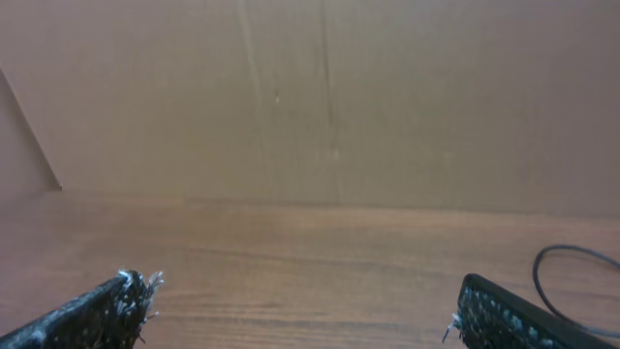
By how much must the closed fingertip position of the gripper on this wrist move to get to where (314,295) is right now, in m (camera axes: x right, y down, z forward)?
(0.010, 0.134, 0.337)

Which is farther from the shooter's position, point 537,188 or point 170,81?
point 170,81

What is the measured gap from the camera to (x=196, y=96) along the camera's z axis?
24.50 inches

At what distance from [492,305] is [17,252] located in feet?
2.815

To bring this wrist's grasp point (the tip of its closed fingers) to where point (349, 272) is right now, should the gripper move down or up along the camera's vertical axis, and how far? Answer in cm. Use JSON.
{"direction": "down", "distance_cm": 11.1}

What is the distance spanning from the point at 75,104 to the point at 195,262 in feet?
1.692

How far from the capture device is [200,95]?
619mm

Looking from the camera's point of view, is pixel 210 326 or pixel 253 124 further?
pixel 253 124

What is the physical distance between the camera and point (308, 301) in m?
0.423

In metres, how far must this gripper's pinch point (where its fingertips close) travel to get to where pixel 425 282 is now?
0.381

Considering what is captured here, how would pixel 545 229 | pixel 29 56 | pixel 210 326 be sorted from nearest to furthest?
pixel 210 326
pixel 545 229
pixel 29 56

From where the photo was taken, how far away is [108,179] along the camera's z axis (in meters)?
0.814

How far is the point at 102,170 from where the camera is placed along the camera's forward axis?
80.5 centimetres

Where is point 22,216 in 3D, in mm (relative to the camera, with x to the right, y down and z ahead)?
(-718, 111, 786)

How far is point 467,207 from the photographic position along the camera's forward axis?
550mm

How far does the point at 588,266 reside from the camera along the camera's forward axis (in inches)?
16.04

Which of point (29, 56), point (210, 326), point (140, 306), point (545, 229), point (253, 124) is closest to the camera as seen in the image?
point (140, 306)

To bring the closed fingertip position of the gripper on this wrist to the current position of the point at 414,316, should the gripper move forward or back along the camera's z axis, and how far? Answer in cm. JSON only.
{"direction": "forward", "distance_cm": 28.4}

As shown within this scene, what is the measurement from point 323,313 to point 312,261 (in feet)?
0.331

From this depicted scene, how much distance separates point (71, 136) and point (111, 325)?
0.907 meters

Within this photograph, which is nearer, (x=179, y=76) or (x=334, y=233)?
(x=334, y=233)

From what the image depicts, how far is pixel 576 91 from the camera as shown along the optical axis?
429 mm

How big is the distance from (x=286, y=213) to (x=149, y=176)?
37.3 centimetres

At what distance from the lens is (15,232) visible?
0.716m

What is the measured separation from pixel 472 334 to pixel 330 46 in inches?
19.12

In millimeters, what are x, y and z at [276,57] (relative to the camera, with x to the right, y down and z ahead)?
(-53, -198, 539)

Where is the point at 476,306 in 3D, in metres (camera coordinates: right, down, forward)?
(0.046, 0.036, 0.085)
